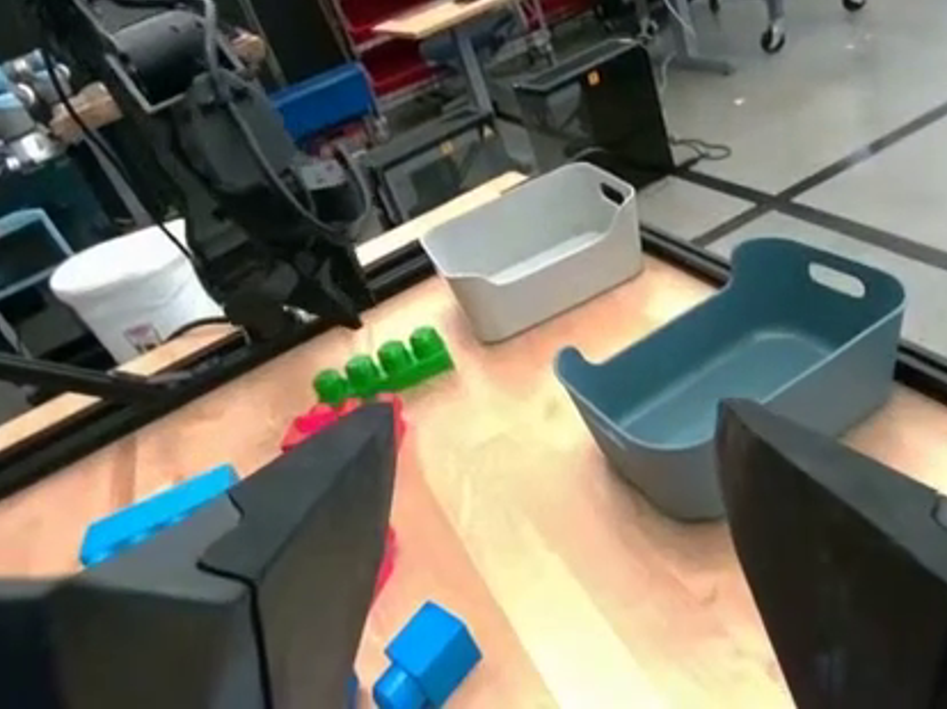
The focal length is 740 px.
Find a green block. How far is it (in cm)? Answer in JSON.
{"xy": [417, 362], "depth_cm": 66.3}
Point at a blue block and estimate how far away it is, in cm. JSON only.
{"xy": [431, 652], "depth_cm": 39.0}
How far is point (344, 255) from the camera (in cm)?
61.8
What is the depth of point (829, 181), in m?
2.562
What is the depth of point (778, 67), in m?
3.625
